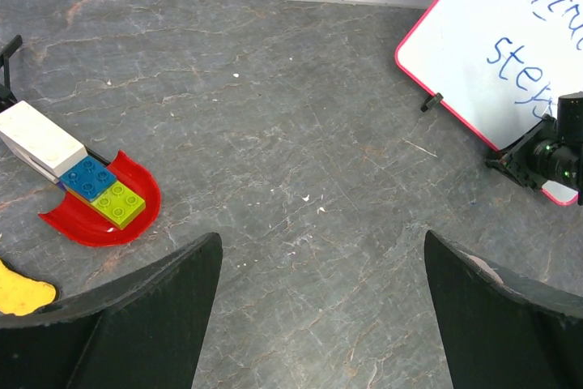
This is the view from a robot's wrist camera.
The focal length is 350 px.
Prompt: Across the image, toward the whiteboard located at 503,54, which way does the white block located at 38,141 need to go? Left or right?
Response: Right

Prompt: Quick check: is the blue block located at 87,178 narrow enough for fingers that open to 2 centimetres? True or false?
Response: False

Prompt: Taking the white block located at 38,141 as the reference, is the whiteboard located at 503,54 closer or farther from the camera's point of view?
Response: Farther

